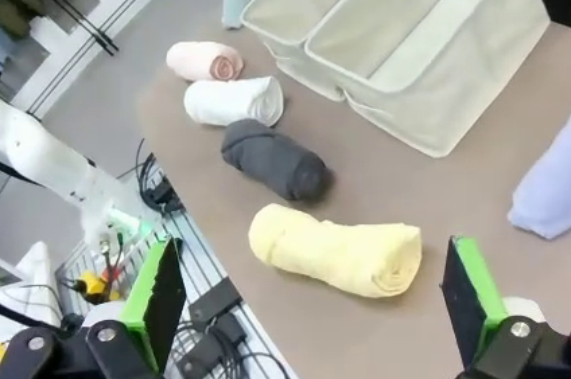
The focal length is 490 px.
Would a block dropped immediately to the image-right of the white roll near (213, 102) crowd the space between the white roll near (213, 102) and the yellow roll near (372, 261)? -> yes
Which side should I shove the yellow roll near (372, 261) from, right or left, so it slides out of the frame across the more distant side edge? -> right
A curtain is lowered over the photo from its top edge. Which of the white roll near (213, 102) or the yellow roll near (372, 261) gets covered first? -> the white roll
